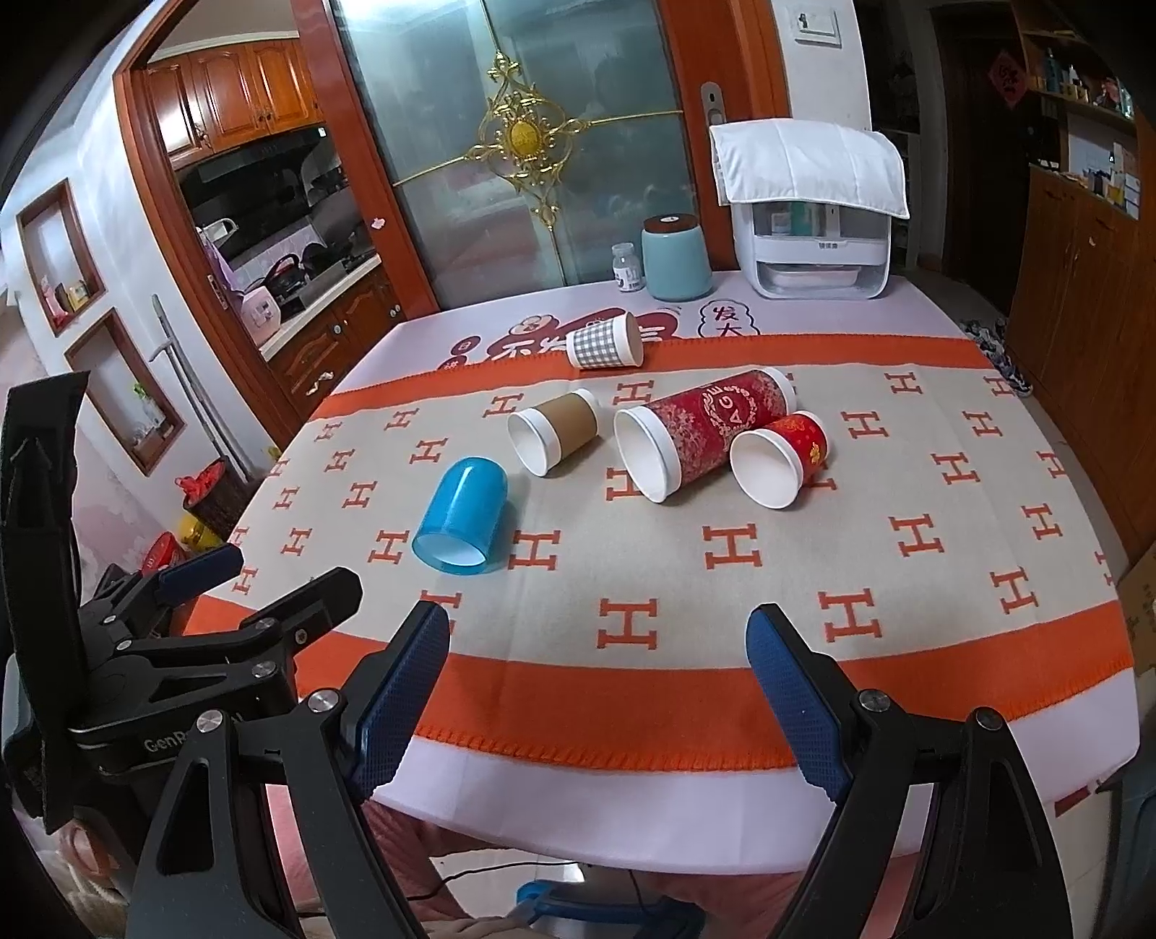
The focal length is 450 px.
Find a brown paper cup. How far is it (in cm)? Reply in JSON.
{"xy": [548, 432], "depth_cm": 42.0}
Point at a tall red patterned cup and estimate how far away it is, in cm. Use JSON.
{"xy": [676, 438], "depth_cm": 35.6}
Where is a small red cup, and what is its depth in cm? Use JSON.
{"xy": [777, 458], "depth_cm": 35.1}
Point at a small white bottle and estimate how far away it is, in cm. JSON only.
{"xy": [628, 269], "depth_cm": 72.1}
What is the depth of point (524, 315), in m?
0.778
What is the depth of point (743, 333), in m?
0.583
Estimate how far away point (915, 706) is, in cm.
23.0
